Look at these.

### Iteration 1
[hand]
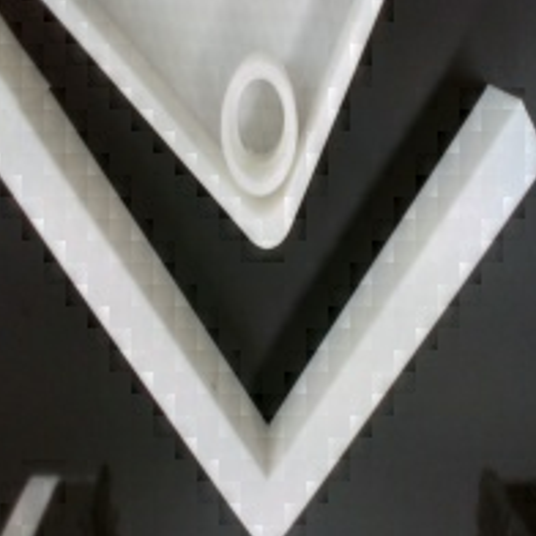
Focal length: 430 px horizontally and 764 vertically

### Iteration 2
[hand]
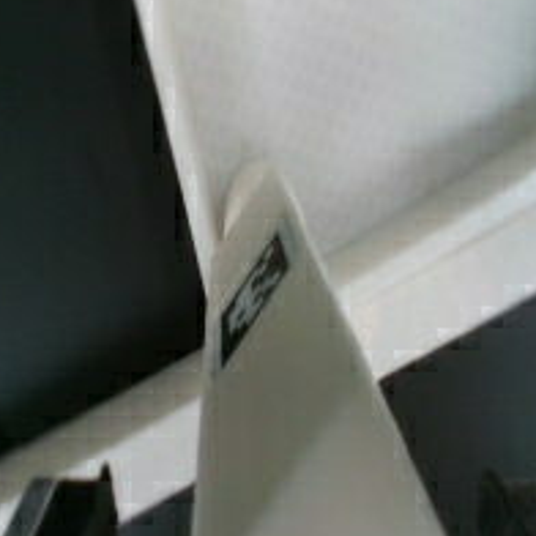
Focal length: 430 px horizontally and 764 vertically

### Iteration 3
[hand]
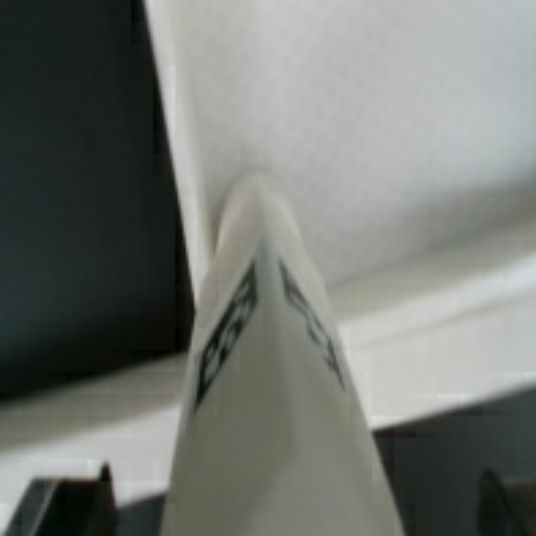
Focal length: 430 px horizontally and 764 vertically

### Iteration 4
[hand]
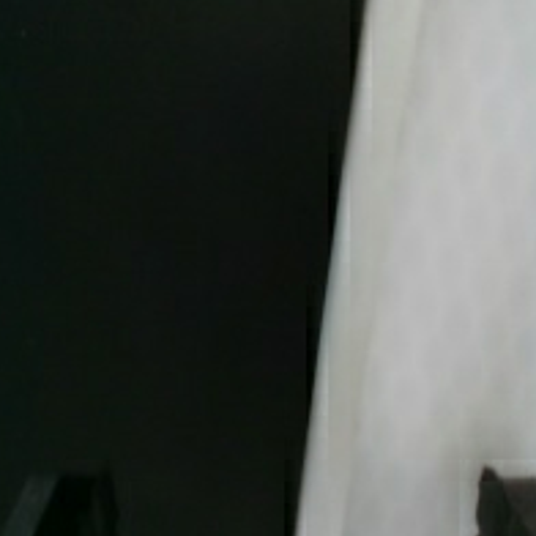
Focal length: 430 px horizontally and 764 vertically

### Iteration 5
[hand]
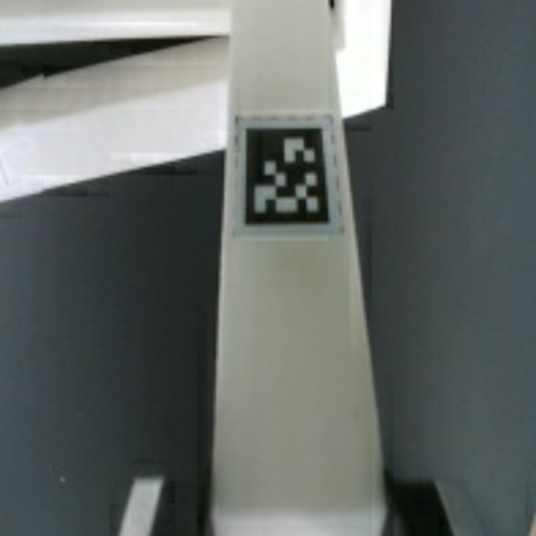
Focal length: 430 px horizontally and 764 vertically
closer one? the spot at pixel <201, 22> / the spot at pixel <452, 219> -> the spot at pixel <201, 22>
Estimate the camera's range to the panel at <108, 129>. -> 208 millimetres
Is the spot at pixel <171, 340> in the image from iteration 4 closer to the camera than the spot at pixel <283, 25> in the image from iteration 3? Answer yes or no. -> yes
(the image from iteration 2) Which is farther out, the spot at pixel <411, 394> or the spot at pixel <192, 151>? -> the spot at pixel <411, 394>
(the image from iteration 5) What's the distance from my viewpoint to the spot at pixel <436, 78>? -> 243 millimetres
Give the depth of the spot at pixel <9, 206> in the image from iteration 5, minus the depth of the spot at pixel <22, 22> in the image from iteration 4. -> 154 millimetres
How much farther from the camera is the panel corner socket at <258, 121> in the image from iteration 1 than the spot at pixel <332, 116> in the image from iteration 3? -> 28 millimetres
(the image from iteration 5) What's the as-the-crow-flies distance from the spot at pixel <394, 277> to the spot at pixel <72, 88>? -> 206 millimetres
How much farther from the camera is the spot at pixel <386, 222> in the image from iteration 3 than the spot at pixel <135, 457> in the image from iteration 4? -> 84 millimetres
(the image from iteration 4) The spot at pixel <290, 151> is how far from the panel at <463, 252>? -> 36 millimetres
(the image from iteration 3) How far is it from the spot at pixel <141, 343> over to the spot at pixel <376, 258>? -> 109 millimetres
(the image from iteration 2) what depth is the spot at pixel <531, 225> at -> 176 millimetres
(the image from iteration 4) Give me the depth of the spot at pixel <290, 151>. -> 91 millimetres
